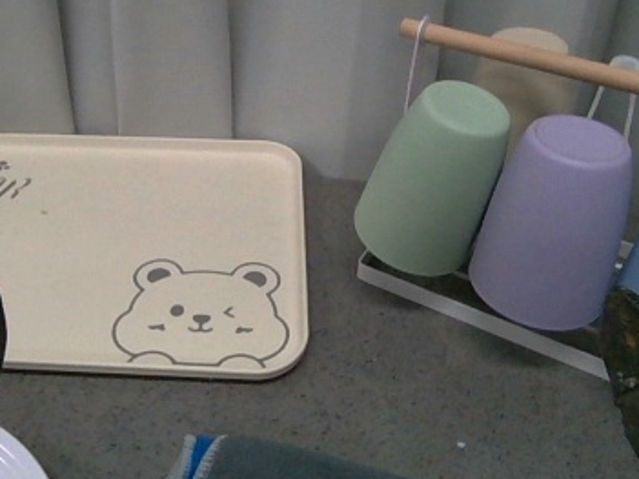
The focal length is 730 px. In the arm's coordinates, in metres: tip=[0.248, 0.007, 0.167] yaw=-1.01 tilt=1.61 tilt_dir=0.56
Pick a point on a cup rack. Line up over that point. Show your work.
Cup rack: at (592, 73)
Where the gripper would land: below the picture
Gap right in the picture ≈ 0.216 m
Gap up in the picture ≈ 0.340 m
Picture right, in the arm's axes = (cos(yaw), sin(yaw)) = (cos(-1.01), sin(-1.01)) = (0.532, -0.847)
Picture up, in the arm's axes = (-sin(yaw), cos(yaw)) = (0.847, 0.532)
Move = gap right × picture right + gap up × picture up = 0.216 × (0.532, -0.847) + 0.340 × (0.847, 0.532) = (0.403, -0.002) m
Target = tip + move = (0.248, 0.007) + (0.403, -0.002) = (0.651, 0.005) m
Distance to move = √(0.403² + (-0.002)²) = 0.403 m
Lined up before moving (within 0.02 m)? 0.403 ≥ 0.02, so no
